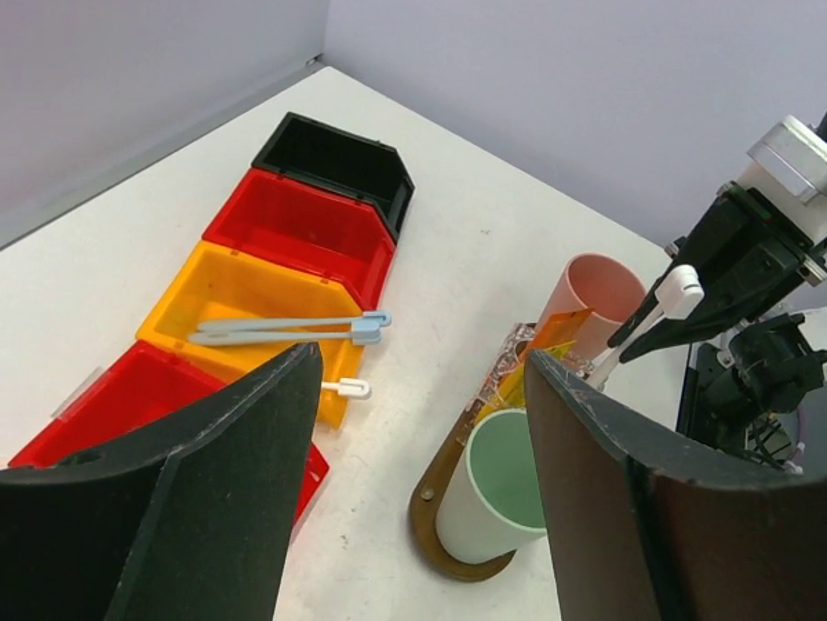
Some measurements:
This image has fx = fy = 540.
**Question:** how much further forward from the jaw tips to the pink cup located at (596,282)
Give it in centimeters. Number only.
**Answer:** 28.5

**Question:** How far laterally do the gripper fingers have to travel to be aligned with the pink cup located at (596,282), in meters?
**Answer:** right: 0.163

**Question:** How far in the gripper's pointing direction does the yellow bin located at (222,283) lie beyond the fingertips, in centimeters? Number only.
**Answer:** 26.4

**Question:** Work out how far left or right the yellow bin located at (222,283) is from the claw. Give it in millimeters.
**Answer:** left: 213

